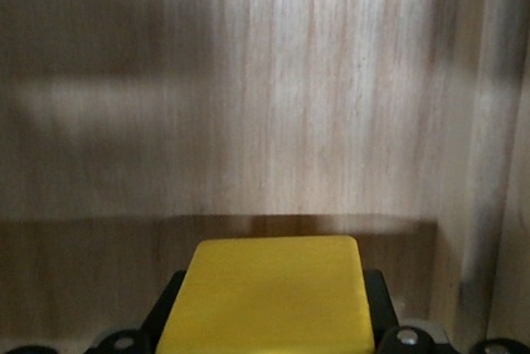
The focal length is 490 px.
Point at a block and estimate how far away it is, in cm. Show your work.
Position in the image: (266, 336)
Edges: (166, 325), (370, 325)
Apparent size = 370 − 166 = 204 px
Real size ≈ 4.7 cm
Distance = focal length × real size ÷ apparent size = 490 × 4.7 ÷ 204 = 11.3 cm
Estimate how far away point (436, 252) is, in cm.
16.0
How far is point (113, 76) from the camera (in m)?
0.153
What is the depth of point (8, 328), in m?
0.187
